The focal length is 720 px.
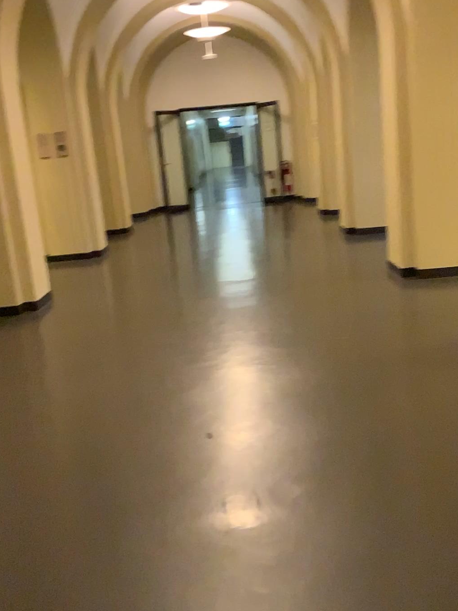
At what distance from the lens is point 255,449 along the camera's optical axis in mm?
3290

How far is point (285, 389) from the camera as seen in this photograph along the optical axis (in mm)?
4021

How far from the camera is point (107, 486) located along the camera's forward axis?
3.06 meters

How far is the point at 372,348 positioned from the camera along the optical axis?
452cm

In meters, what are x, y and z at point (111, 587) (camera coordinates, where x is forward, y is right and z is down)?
(2.36, -0.38, 0.92)

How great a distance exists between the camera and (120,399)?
413 cm

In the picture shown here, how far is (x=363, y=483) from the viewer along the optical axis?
9.42 ft

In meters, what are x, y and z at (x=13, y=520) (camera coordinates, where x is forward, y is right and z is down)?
(2.86, -0.85, 0.84)

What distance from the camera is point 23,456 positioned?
3467mm

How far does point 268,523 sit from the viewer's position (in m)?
2.65

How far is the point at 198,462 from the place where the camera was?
3.21 metres

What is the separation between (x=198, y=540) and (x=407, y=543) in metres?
0.73

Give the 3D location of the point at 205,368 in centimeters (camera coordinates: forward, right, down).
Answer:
(451, -15, 40)
